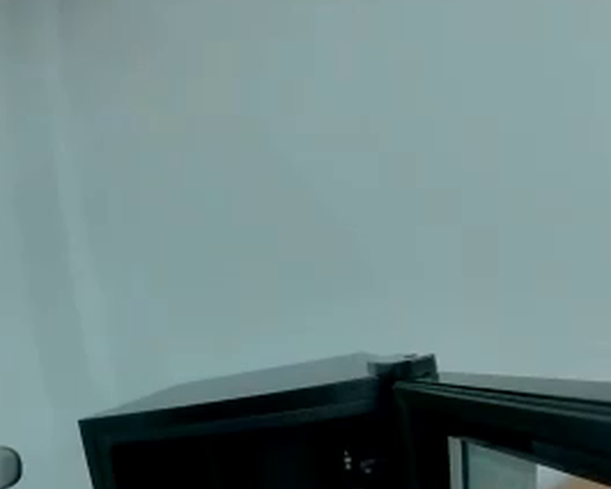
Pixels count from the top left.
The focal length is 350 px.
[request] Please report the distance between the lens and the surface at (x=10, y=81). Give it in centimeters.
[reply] About 82.2 centimeters
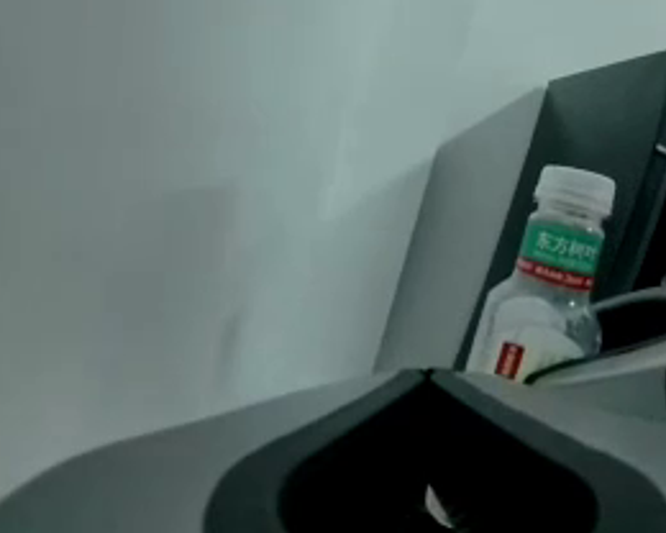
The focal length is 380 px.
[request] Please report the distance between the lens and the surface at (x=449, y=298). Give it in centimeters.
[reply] About 74.7 centimeters
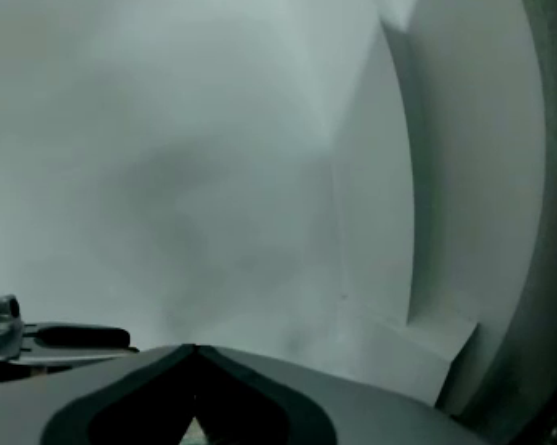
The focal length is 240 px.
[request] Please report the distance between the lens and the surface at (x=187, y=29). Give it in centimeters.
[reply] About 27.2 centimeters
